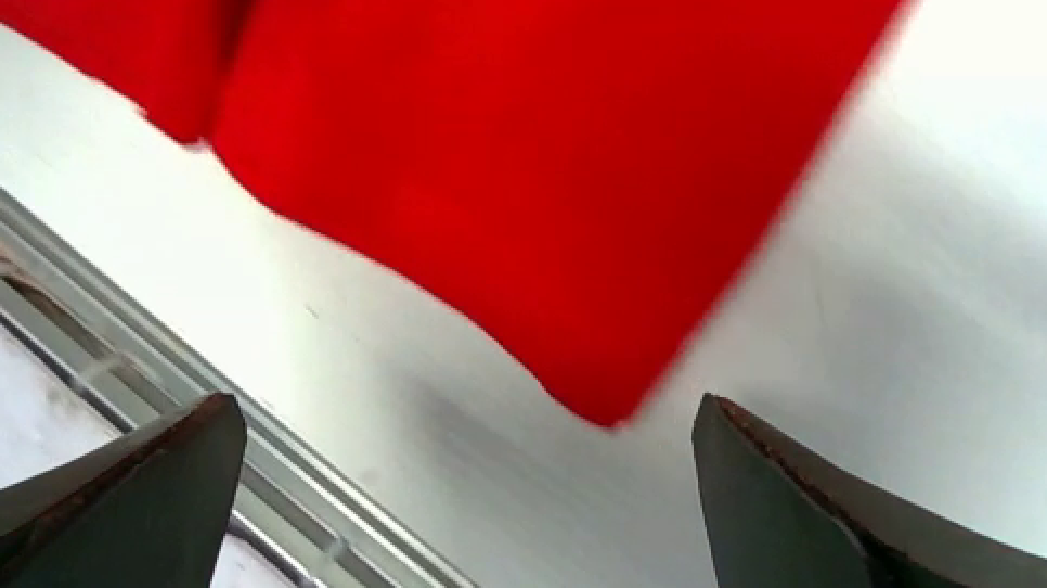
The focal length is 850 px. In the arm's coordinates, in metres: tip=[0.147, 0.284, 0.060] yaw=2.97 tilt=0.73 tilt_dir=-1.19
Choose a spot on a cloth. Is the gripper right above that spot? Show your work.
Cloth: pixel (534, 44)
Going straight down, the gripper lands at: (557, 349)
Offset right in the picture ≈ -0.006 m
Offset up in the picture ≈ 0.064 m
Picture right, in the arm's axes = (cos(yaw), sin(yaw)) = (cos(2.97), sin(2.97)) = (-0.985, 0.171)
Picture up, in the arm's axes = (-sin(yaw), cos(yaw)) = (-0.171, -0.985)
Move = offset right × picture right + offset up × picture up = -0.006 × (-0.985, 0.171) + 0.064 × (-0.171, -0.985) = (-0.005, -0.064) m
New position = tip + move = (0.147, 0.284) + (-0.005, -0.064) = (0.142, 0.220) m
Distance to move = √((-0.005)² + (-0.064)²) = 0.064 m
Lined up (within 0.02 m)? 0.064 ≥ 0.02, so no
